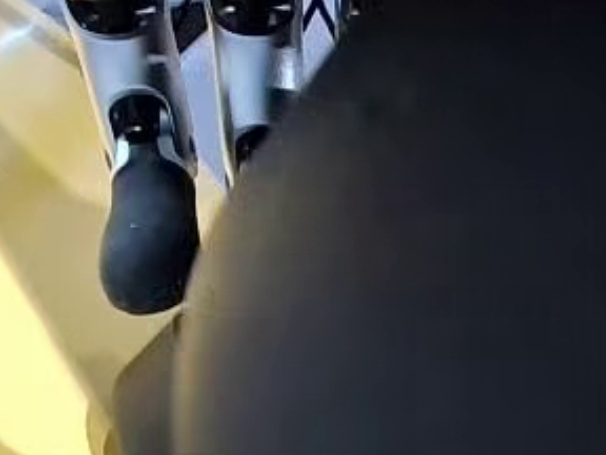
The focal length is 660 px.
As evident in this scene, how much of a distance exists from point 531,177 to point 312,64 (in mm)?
72

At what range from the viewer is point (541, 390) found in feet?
0.166

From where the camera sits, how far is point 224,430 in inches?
2.77

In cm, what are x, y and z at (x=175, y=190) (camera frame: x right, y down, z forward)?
(-2.3, -0.6, 11.9)

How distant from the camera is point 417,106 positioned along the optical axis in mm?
63

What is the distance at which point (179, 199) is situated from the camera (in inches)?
4.68

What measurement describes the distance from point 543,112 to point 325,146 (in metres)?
0.022

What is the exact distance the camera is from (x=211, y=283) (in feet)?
0.256

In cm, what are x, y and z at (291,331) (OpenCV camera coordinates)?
(-0.1, 1.1, 6.6)

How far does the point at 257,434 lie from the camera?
0.066m

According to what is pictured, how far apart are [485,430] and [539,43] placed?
0.107 ft

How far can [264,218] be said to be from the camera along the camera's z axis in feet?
0.243

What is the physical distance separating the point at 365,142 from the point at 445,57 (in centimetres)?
1.0

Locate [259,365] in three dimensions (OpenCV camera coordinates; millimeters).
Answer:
(-5, 15, 68)

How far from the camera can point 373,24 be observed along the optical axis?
71 mm

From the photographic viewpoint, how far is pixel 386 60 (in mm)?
68
